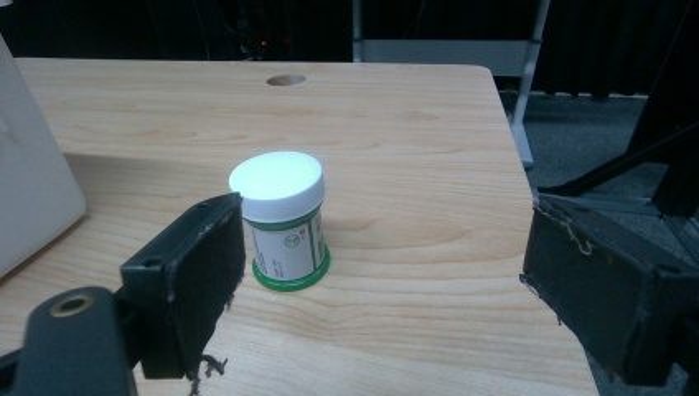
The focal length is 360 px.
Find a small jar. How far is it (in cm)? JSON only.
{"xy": [277, 183], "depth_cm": 14.5}
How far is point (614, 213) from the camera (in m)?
1.129
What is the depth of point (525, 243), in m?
0.186
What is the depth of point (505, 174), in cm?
24.1
